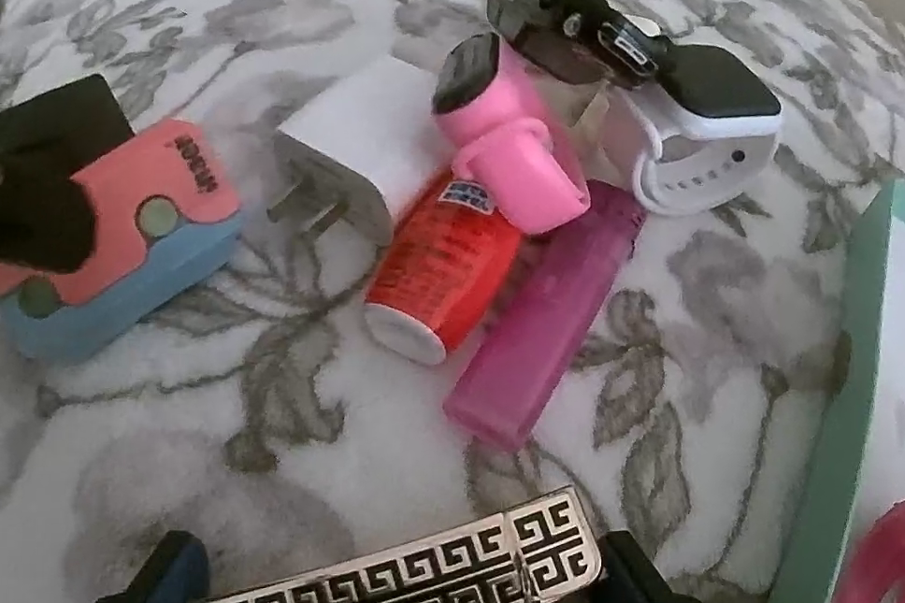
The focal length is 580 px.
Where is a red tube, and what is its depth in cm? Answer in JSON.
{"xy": [442, 254], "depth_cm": 12.6}
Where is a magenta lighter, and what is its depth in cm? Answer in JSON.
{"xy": [536, 315], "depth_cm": 12.9}
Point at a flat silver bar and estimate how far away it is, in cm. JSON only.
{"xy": [395, 595], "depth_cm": 10.3}
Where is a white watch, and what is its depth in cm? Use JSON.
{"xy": [709, 133], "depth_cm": 11.3}
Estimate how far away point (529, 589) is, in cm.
10.2
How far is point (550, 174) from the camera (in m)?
0.112
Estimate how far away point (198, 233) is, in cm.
13.7
